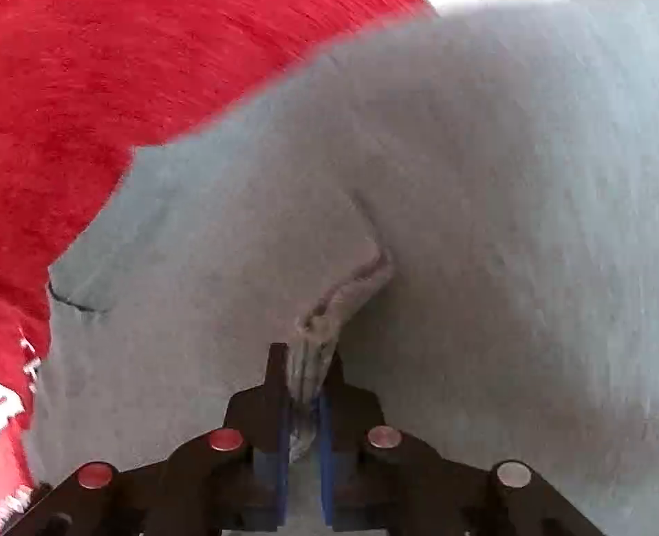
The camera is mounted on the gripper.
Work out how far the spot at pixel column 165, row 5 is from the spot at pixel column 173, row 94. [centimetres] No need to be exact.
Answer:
Roughly 5 cm
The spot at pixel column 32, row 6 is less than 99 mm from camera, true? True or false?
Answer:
False
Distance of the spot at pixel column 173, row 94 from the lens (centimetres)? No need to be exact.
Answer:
Roughly 21 cm
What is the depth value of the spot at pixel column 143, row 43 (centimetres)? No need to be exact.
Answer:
Roughly 18 cm
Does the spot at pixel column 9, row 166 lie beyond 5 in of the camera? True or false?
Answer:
True
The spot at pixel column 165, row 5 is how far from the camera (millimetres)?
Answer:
Roughly 170 mm
